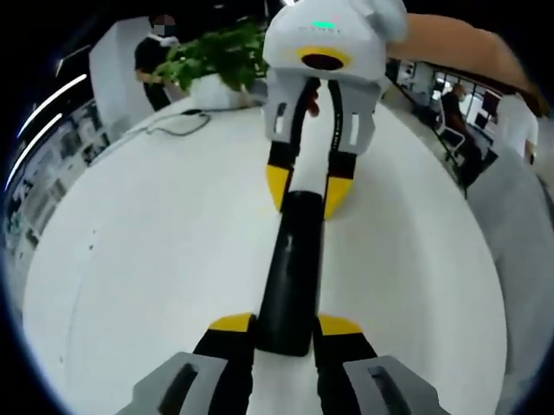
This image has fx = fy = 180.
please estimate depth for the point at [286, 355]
4 in

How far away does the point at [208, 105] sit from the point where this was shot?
18 in

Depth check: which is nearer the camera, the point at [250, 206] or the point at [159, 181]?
the point at [250, 206]

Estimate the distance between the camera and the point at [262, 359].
4 in

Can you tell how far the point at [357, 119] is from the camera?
5 in

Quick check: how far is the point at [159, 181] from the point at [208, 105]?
15 in

